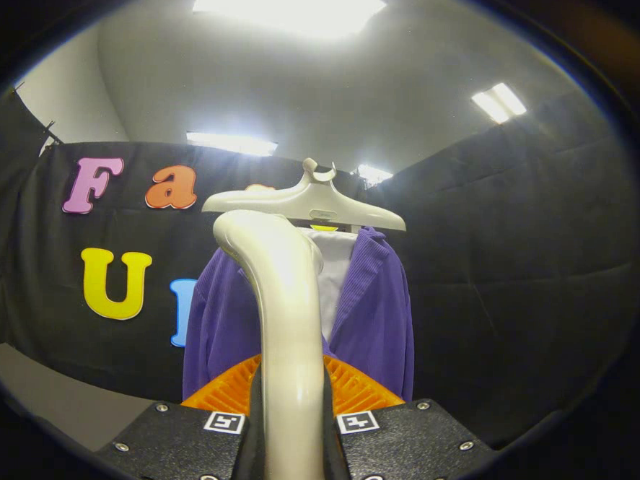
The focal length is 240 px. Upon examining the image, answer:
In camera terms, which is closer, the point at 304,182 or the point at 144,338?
the point at 304,182

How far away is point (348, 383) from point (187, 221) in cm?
92.7

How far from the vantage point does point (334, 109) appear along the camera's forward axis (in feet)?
7.226

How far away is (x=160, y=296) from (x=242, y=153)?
0.831 metres

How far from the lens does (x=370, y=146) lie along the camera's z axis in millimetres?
2880

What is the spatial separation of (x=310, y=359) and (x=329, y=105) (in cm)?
266.5

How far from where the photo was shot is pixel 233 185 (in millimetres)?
958

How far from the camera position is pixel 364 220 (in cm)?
43.1

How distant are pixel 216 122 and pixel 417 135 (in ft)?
8.007

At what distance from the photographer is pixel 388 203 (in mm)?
1139

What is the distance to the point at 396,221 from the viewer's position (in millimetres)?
461

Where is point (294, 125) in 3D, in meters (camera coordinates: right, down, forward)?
(-0.251, -1.540, 2.453)

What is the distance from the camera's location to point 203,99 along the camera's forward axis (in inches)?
71.46

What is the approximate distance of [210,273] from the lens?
30.6cm

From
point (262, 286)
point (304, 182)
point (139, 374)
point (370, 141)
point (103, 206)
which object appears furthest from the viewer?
point (370, 141)

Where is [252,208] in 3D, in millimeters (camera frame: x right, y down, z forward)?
(-107, -60, 368)

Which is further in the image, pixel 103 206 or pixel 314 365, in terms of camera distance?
pixel 103 206

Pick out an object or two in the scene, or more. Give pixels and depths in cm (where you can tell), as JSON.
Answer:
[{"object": "garment", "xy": [375, 316], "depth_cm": 34.1}, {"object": "hanger", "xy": [321, 201]}]
